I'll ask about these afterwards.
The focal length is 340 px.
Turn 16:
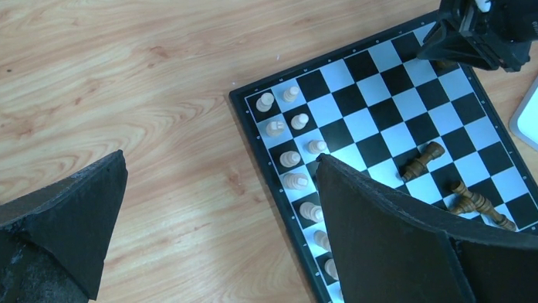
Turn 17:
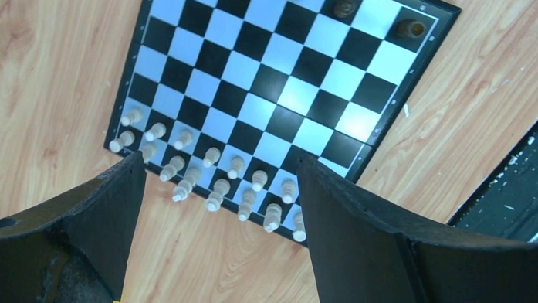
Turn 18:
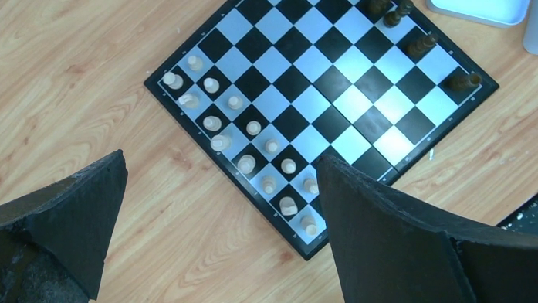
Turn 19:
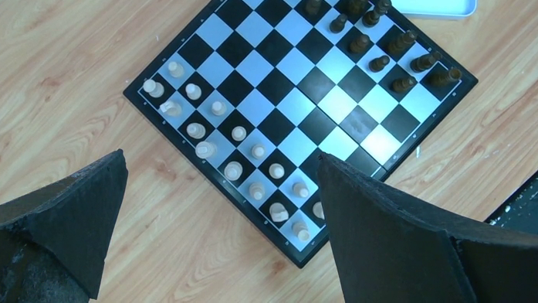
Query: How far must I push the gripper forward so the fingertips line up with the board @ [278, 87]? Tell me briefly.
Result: 18.5 centimeters along the approach axis.
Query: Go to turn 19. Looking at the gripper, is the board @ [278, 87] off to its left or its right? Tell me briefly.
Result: Right, as far as I can tell.
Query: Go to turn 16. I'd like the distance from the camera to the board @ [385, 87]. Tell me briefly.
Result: Roughly 39.1 centimeters.
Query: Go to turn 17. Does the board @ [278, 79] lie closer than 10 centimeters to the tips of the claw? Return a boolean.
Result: false
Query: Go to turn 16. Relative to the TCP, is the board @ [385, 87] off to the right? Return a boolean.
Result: true
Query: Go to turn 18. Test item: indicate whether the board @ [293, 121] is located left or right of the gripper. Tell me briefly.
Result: Right, I think.
